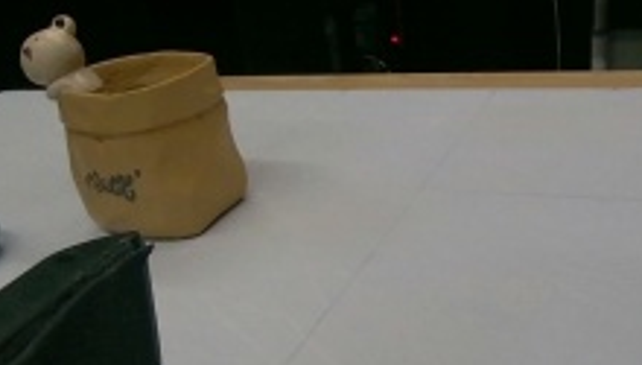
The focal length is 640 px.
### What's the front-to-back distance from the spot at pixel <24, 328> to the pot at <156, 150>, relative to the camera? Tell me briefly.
Approximately 236 mm.

